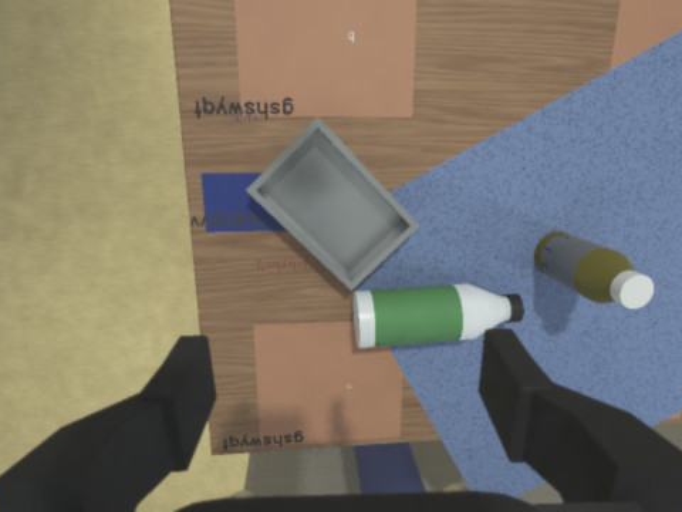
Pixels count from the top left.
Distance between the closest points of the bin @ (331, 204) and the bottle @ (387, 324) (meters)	0.007 meters
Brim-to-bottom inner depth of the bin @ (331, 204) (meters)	0.031 meters
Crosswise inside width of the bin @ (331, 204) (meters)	0.079 meters
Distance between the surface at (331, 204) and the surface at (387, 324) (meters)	0.132 meters
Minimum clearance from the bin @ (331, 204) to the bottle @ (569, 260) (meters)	0.145 meters
